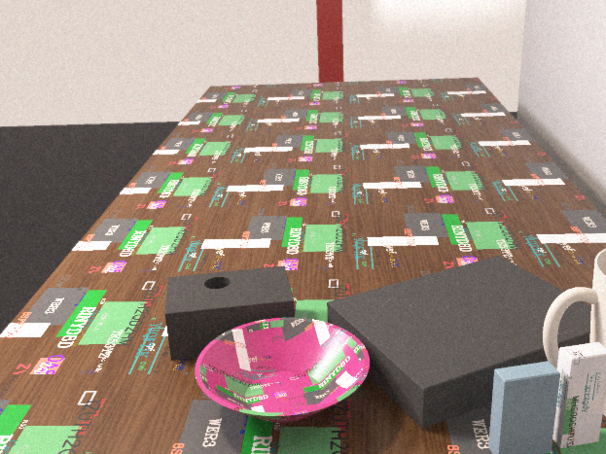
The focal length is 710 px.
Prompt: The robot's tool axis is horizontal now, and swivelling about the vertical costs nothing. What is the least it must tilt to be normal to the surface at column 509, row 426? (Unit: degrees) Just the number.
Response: 0

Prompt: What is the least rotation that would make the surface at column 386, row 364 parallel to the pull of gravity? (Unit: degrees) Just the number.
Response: 1

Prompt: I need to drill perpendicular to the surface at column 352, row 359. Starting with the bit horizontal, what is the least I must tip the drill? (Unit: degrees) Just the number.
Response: 46

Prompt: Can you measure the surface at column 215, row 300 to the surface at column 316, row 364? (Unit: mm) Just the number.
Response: 104

